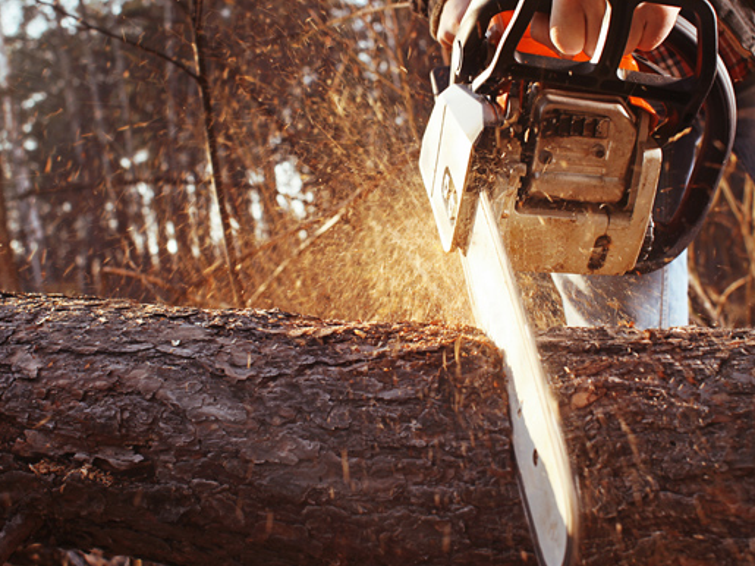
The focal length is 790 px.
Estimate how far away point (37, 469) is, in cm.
74.6
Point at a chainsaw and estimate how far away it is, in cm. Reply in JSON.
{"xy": [569, 185], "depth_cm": 75.1}
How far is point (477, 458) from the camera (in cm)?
66.3
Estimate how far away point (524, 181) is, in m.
0.74
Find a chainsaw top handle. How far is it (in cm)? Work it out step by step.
Location: (612, 53)
Endpoints: (459, 27), (714, 56)
Apparent size = √((714 − 459)² + (56 − 27)²) = 257 px
True size ≈ 23.1 cm
Distance = focal length × true size / apparent size = 790 × 23.1 / 257 = 71.0 cm
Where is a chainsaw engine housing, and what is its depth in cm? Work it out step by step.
Location: (581, 185)
Endpoints: (563, 272), (598, 96)
Apparent size = √((598 − 563)² + (272 − 96)²) = 179 px
True size ≈ 17.2 cm
Distance = focal length × true size / apparent size = 790 × 17.2 / 179 = 75.9 cm
